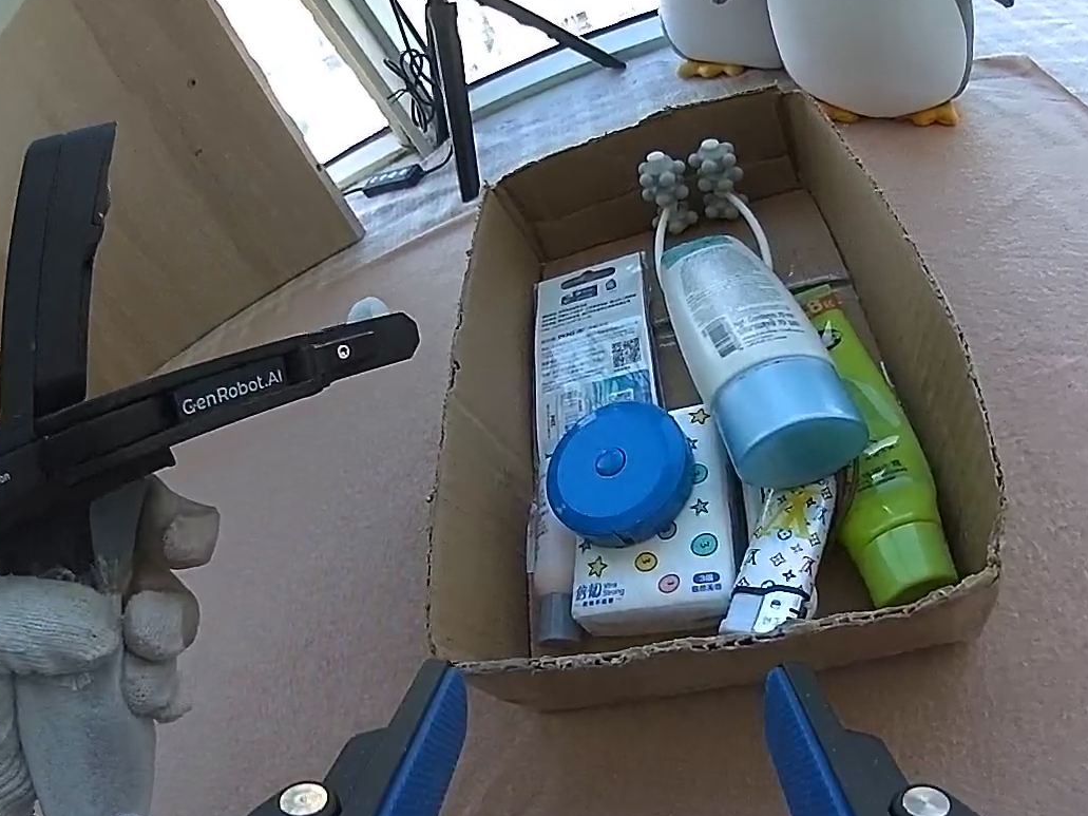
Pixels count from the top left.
What's the grasp width for the blue cap at <617, 480>?
Roughly 1.9 inches
Which is closer to the camera if you compare the box at <570, 209> and the wooden board at <225, 209>?
The box
How far away from the viewer does the blue cap at <617, 480> sit?
Roughly 8.1 inches
